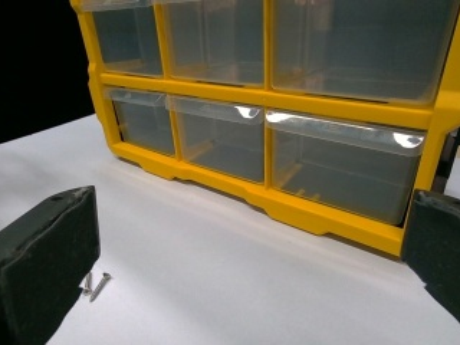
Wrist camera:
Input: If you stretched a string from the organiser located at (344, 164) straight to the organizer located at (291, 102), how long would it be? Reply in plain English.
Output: I'd say 2.6 inches.
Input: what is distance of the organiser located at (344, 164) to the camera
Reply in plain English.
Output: Around 9.8 inches.
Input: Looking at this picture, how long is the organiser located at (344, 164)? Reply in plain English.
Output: close to 4.4 inches
